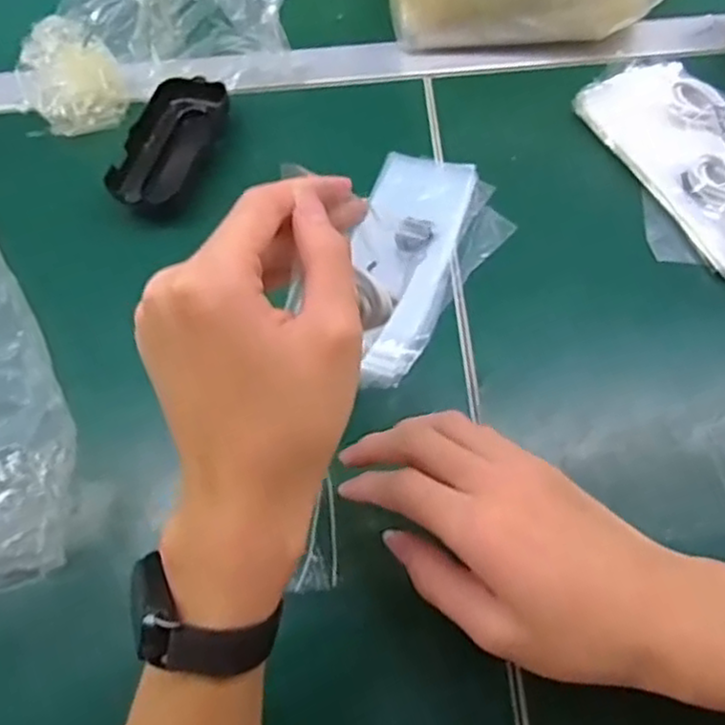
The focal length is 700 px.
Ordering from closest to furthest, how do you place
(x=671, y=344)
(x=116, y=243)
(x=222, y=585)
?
(x=222, y=585), (x=671, y=344), (x=116, y=243)

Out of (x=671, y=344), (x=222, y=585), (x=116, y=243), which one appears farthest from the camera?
(x=116, y=243)

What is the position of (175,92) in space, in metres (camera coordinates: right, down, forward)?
(-0.135, -0.198, 0.509)

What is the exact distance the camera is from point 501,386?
1.338 feet

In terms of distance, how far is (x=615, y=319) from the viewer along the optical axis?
0.416m

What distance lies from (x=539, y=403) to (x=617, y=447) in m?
0.049

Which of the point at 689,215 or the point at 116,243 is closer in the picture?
the point at 689,215

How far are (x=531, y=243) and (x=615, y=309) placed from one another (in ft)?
0.228

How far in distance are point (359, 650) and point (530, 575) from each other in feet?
0.404

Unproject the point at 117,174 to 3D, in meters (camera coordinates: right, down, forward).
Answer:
(-0.160, -0.126, 0.475)

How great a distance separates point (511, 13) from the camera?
1.581 ft

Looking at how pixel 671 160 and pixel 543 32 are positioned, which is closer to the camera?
pixel 671 160

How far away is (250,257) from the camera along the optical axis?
0.813ft

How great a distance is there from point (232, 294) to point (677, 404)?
10.83 inches

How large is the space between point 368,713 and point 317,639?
0.131 feet

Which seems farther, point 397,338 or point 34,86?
point 34,86

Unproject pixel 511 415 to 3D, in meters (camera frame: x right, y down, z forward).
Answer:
(0.086, 0.029, 0.399)

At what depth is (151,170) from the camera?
47.9 cm

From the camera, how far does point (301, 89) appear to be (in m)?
0.524

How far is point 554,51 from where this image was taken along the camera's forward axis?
0.515 metres

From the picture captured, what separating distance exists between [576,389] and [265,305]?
8.79 inches

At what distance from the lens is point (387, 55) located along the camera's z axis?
20.87 inches

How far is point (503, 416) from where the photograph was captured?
1.311ft
